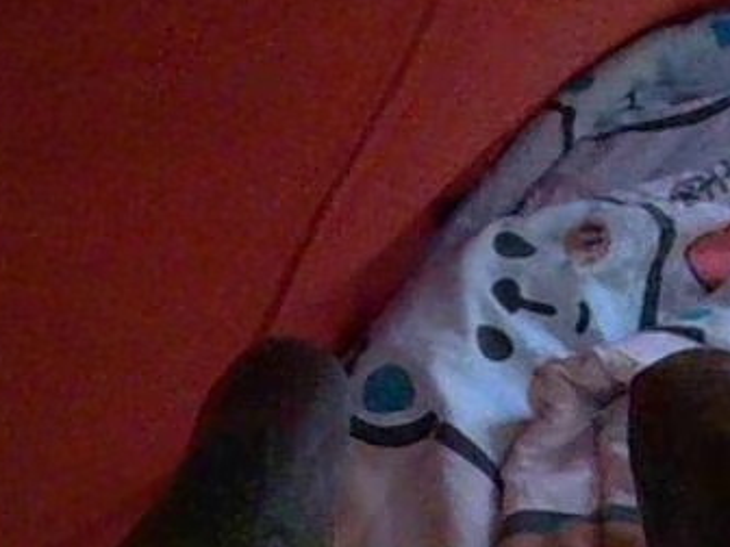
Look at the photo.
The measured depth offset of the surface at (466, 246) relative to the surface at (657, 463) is 0.35 m.
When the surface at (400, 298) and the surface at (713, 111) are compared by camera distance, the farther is the surface at (713, 111).
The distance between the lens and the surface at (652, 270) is 0.44 m.
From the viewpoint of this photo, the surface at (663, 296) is 0.44 m away.
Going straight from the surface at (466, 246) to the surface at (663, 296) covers 0.11 m.
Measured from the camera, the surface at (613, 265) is 0.43 m away.
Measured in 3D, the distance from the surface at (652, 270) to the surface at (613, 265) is 0.02 m.
